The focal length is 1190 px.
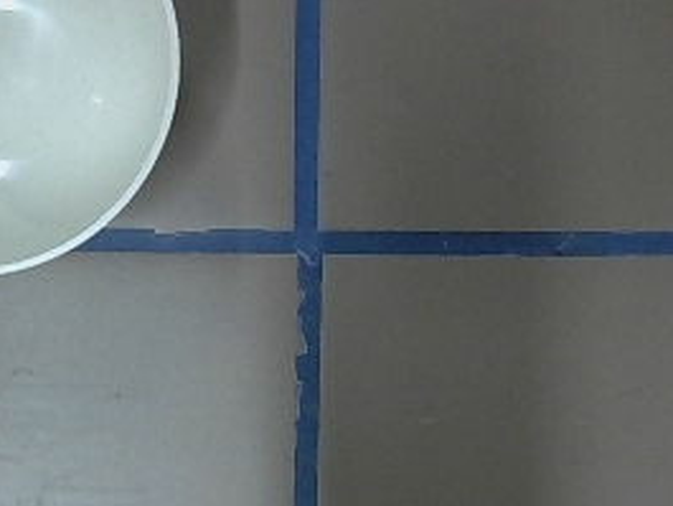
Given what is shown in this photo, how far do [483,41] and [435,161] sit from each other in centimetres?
5.0

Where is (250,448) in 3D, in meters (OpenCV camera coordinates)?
(-0.037, 0.083, 0.499)

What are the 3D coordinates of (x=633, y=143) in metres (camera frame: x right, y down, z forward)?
(0.119, -0.044, 0.491)

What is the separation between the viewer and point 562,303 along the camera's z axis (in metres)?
0.499

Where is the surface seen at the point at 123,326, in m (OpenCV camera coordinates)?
(-0.089, 0.031, 0.491)

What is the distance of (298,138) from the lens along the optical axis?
1.590ft

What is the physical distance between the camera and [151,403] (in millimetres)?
495

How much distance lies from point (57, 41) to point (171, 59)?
0.256 feet

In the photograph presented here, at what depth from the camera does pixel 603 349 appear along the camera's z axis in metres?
0.502

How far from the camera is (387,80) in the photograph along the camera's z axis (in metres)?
0.483

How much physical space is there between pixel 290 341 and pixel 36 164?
128mm

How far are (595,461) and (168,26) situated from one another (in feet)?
0.834

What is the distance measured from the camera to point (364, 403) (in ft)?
1.640

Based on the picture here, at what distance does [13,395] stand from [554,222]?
236 mm

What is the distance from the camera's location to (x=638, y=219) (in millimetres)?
496

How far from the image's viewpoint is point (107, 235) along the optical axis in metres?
0.487

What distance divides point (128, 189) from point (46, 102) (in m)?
0.078

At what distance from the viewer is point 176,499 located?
1.641 feet
